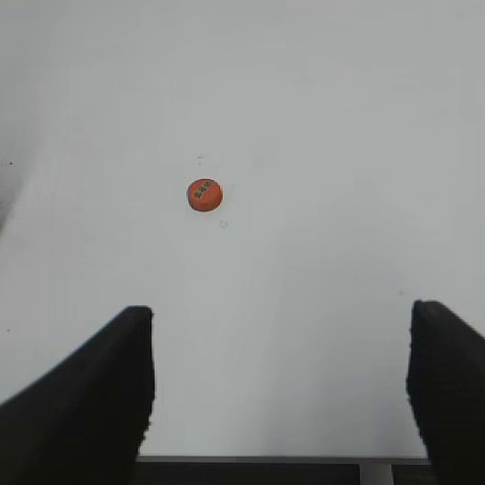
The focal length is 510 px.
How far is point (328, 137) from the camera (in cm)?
48.0
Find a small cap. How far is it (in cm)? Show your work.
Location: (205, 195)
Edges: (187, 195), (222, 195)
Apparent size = 222 − 187 = 35 px
Actual size ≈ 2.8 cm
Distance from the camera = focal length × actual size / apparent size = 510 × 2.8 / 35 = 40.8 cm
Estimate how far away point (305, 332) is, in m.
0.364
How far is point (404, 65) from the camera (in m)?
0.540
